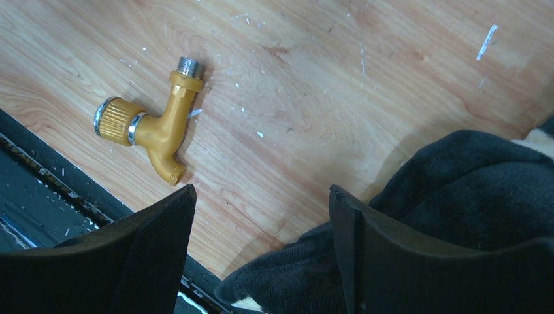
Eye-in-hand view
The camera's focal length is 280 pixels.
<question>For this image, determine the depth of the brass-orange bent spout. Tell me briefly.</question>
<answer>About 9.0 inches.</answer>
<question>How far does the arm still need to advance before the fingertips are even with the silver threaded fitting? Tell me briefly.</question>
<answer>About 4.7 inches along the axis.</answer>
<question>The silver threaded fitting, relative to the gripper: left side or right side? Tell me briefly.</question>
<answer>That's left.</answer>
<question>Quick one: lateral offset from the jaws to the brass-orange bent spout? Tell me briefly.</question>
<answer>For the brass-orange bent spout: 4.6 inches to the left.</answer>
